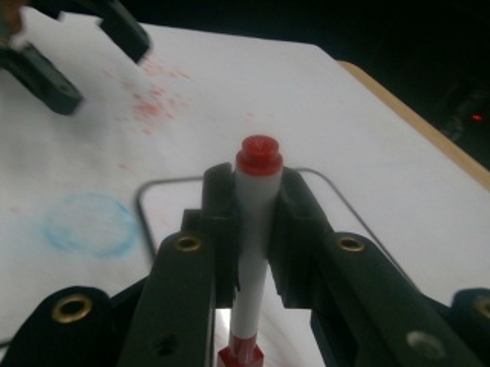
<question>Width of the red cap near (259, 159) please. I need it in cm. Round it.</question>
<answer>1 centimeter</answer>
